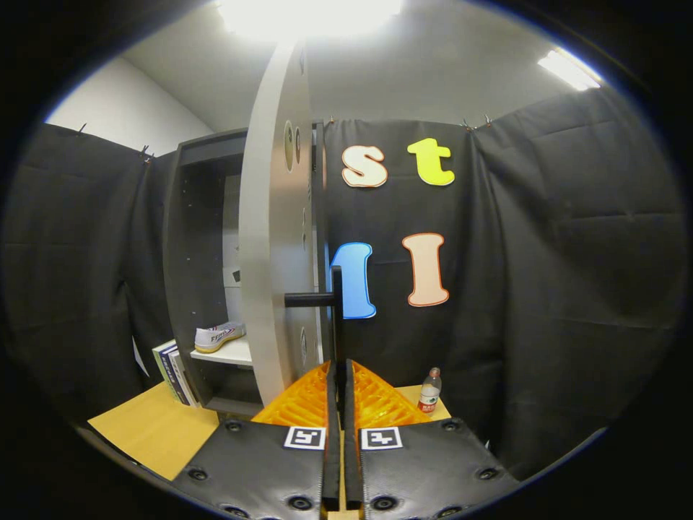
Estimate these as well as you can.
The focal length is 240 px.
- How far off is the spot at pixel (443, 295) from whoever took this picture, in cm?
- 38.9 centimetres.
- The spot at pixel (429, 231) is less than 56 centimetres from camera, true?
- Yes.
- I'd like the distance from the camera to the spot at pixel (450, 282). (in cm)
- 38.9 centimetres.
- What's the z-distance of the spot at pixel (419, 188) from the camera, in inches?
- 15.7 inches.
